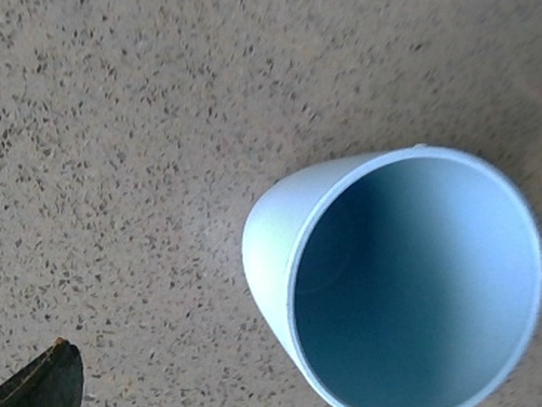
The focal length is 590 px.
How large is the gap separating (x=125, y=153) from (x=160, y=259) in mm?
45

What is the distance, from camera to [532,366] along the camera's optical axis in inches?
11.45

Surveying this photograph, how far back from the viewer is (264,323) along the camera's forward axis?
0.25 metres

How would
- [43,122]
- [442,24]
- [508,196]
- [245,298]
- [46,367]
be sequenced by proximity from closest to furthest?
1. [46,367]
2. [508,196]
3. [43,122]
4. [245,298]
5. [442,24]

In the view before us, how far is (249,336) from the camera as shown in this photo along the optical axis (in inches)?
9.89

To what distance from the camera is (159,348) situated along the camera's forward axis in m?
0.24

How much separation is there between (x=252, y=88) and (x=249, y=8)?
0.106ft

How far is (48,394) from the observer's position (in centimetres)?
8.5

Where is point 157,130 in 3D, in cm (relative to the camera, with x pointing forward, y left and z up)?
(23.8, 4.5, 2.9)

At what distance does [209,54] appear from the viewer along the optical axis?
0.798 ft

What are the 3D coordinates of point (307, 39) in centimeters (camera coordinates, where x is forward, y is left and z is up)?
(25.4, -1.5, 6.9)

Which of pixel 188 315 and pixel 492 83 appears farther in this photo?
pixel 492 83

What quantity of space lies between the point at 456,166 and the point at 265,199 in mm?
86

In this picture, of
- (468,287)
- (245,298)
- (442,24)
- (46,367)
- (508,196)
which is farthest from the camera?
(442,24)

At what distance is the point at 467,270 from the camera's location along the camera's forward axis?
186 mm

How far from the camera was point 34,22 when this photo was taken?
0.23 m

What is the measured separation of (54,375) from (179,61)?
0.17m

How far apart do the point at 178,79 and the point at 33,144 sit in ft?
0.20

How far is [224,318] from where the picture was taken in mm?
248

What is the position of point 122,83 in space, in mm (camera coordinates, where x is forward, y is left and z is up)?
(234, 59, 47)

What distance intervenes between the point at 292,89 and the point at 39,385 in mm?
190

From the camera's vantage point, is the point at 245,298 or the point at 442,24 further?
the point at 442,24

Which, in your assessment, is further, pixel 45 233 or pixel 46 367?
pixel 45 233
